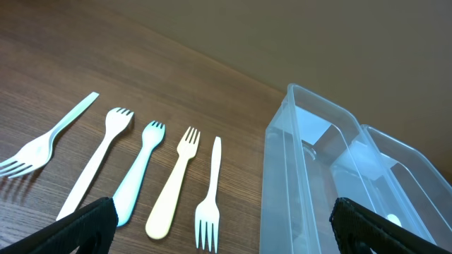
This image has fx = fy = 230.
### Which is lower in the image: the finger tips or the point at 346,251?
the point at 346,251

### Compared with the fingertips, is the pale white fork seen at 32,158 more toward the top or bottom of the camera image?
top

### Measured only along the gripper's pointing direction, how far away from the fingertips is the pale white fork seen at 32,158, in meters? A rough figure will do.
0.11

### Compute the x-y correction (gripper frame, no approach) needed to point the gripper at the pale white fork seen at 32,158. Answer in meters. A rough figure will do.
left: 0.18; down: 0.05

